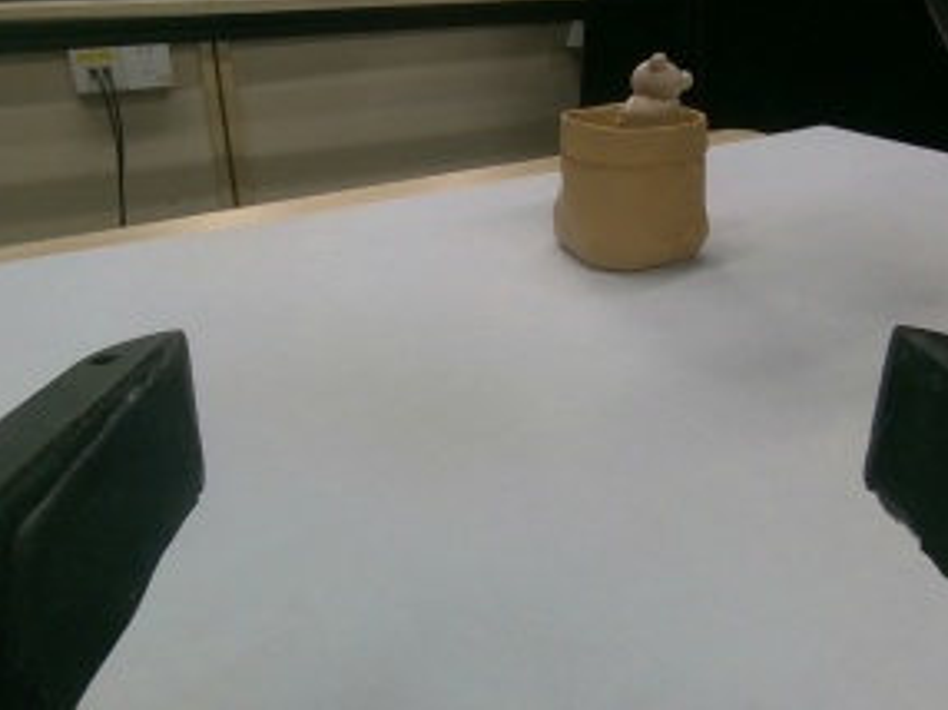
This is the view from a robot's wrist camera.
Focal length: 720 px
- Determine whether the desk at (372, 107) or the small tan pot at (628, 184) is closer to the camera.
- In the depth comparison of the desk at (372, 107) and the small tan pot at (628, 184), the closer one is the small tan pot.
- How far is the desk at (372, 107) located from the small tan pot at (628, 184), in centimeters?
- The vector from the desk at (372, 107) to the small tan pot at (628, 184) has a length of 130.7 centimeters.
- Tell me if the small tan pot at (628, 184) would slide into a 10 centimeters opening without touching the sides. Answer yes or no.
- Yes
